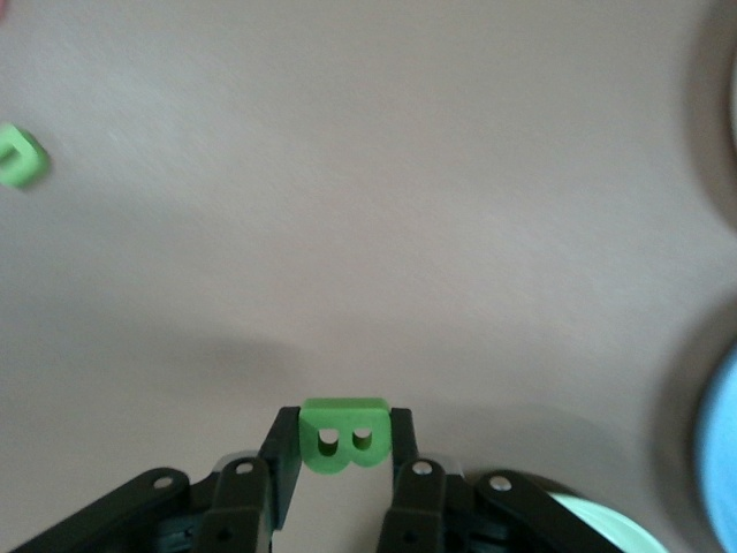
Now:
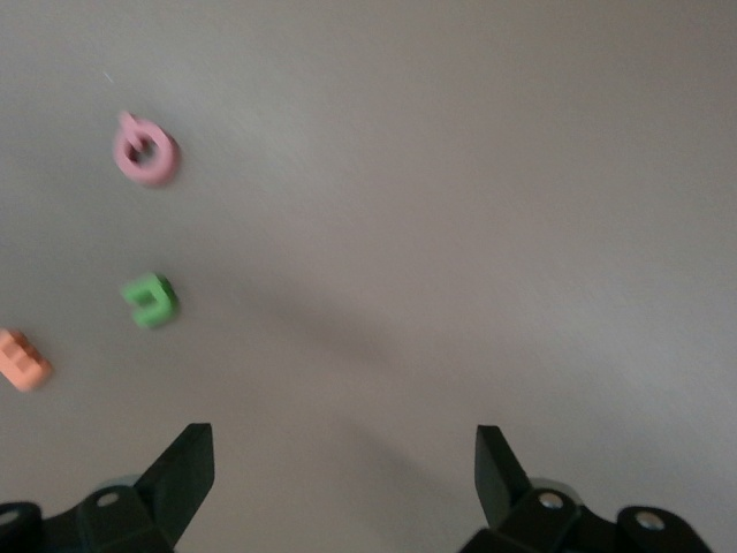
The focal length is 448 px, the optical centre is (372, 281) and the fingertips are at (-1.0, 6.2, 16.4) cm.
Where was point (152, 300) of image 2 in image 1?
[16, 154]
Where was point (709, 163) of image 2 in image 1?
out of view
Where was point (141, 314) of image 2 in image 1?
[5, 170]
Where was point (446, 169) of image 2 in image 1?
out of view
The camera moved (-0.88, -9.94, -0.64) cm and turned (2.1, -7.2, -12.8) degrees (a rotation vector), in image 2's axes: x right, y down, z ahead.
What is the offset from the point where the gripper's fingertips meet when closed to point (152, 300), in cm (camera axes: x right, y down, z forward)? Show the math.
Same point in image 1: (16, 154)
Lens distortion: small
With the camera's turn undone = (16, 154) rotated by (-2.1, 7.2, 12.8) degrees = (134, 118)
Shift in y = 118 - 300 = -182 px
Pixels from centre = 118 - 281 = -163 px
Depth = (focal length * move down - pixels from centre * move ahead) / shift = (448 * (-9.94) - (-163) * (-0.64)) / (-182) = (-4453.12 - 104.32) / (-182) = -4557.44 / (-182) = 25.0 cm
Right of the camera = (x - centre x) * depth / focal length = (152 - 372) * 25.0 / 448 = -12.3 cm
Down from the camera = (y - centre y) * depth / focal length = (300 - 281) * 25.0 / 448 = 1.1 cm
From the fingertips = (right, down, depth) - fingertips = (-12.3, 1.1, 25.0) - (-1.0, 6.2, 16.4) = (-11.3, -5.1, 8.6) cm
Between the fingers? no
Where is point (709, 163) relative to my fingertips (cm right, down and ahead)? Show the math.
Same point in image 1: out of view, so can't triangulate
Estimated depth ~ 23.4 cm
Right of the camera ~ 17.9 cm
Down from the camera ~ -6.3 cm
From the fingertips = (right, down, depth) - fingertips = (17.9, -6.3, 23.4) - (-1.0, 6.2, 16.4) = (18.9, -12.5, 7.0) cm
Between the fingers? no
